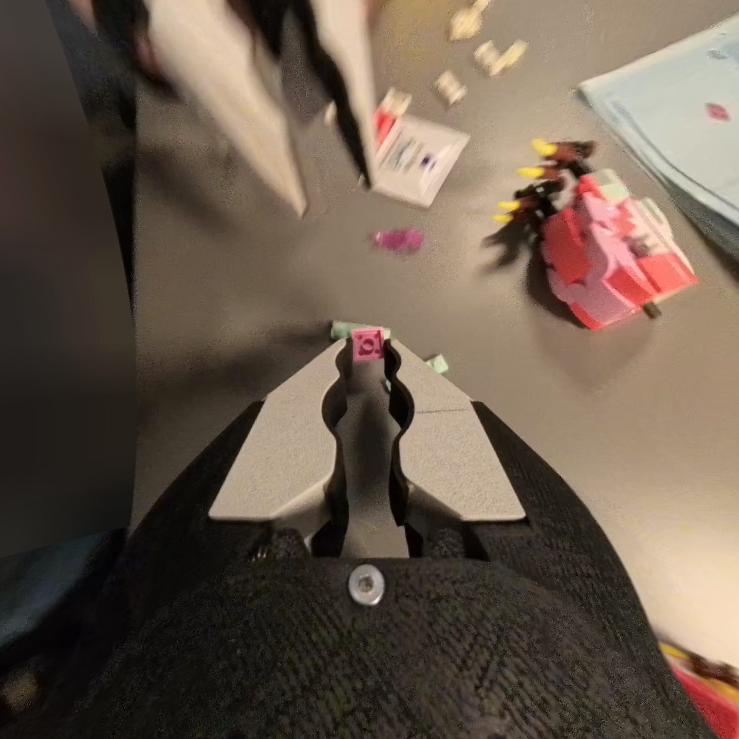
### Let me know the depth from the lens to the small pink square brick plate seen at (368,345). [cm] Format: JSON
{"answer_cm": 14.4}

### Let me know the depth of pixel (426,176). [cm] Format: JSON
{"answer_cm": 19.3}

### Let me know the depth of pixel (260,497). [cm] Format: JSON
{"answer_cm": 6.8}

